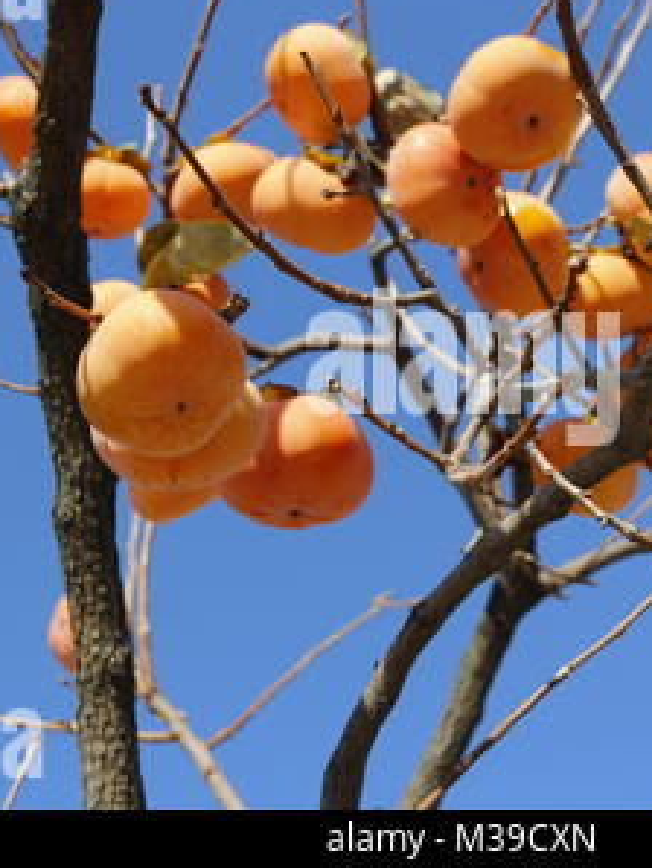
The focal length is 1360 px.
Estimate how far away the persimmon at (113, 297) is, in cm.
167.4
